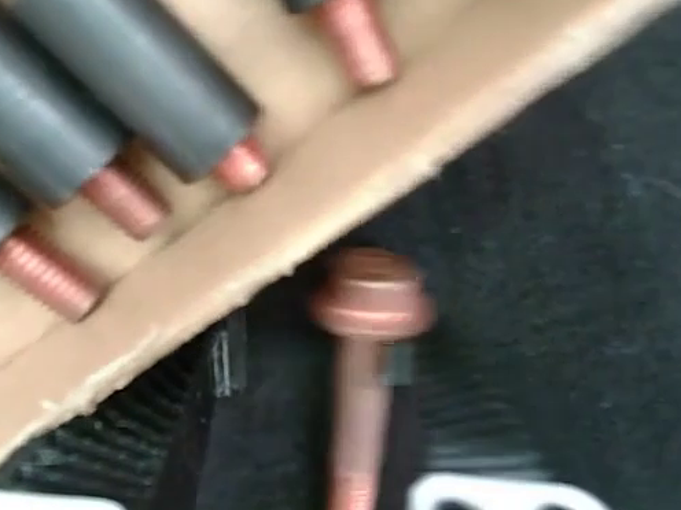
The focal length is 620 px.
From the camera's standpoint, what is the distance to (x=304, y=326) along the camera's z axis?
0.466 ft

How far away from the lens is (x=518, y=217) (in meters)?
0.14

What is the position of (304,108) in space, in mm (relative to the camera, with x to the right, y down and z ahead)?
(-7, -28, 117)

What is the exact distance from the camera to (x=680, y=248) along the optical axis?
0.463 ft

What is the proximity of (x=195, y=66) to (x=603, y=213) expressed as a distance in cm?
9.0

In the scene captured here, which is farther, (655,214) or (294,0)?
(655,214)

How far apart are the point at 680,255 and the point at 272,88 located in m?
0.10

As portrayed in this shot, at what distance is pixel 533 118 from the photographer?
12.8cm

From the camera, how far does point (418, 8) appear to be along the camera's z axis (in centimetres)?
11.2

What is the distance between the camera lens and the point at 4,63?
9.1 cm

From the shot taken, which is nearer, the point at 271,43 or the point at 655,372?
the point at 271,43

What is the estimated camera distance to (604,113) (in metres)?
0.13

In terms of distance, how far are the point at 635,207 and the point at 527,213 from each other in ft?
0.07

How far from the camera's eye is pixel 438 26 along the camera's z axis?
0.11 metres

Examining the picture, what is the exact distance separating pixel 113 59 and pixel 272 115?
0.108 ft

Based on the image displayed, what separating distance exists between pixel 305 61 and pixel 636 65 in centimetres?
6.5

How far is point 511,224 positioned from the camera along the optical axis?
0.447 feet

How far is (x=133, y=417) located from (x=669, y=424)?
130 mm

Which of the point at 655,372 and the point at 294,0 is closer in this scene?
the point at 294,0

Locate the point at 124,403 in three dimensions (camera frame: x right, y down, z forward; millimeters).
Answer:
(-34, 23, 96)

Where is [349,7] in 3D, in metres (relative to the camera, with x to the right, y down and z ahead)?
(0.001, -0.040, 0.100)
